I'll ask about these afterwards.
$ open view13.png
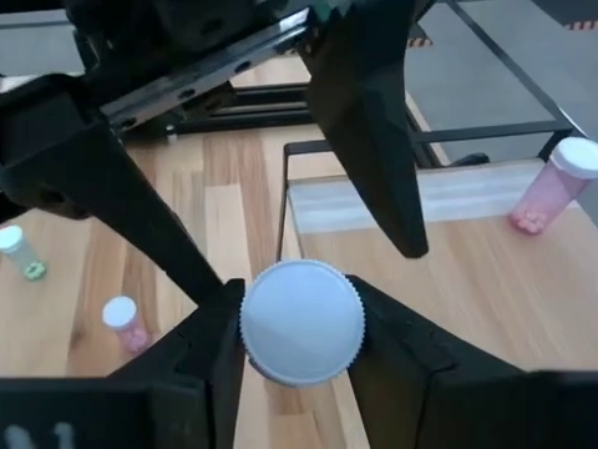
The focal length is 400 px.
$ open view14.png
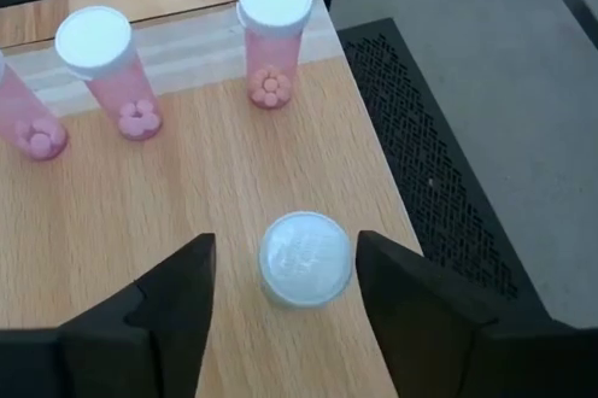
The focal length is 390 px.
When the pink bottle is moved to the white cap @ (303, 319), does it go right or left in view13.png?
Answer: left
